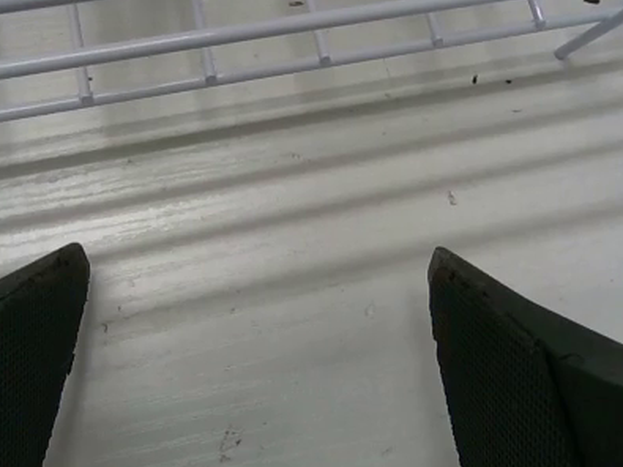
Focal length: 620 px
Determine whether pixel (611, 431) is positioned farther from the camera than pixel (423, 420).
(A) Yes (B) No
=> (B)
What's the range from the camera to pixel (486, 160)?
(A) 35.8 centimetres (B) 18.1 centimetres (C) 9.1 centimetres
=> (B)
What is the depth value of pixel (314, 139)?
(A) 8.3 centimetres (B) 17.3 centimetres
=> (B)
What's the length of the vector from pixel (611, 431) to pixel (314, 139)?
(A) 3.7 centimetres (B) 11.8 centimetres (C) 6.6 centimetres
=> (B)
Is pixel (279, 273) more distant from the camera than 11 centimetres?
(A) No (B) Yes
=> (B)
So how far away from us is pixel (568, 311) in this picture?
(A) 30.3 centimetres (B) 52.7 centimetres (C) 17.5 centimetres
=> (C)
the depth at pixel (382, 268)?
(A) 25.7 centimetres (B) 16.8 centimetres
=> (B)
How far is pixel (279, 273) away from pixel (423, 420)?
(A) 5.2 centimetres (B) 2.5 centimetres
=> (A)
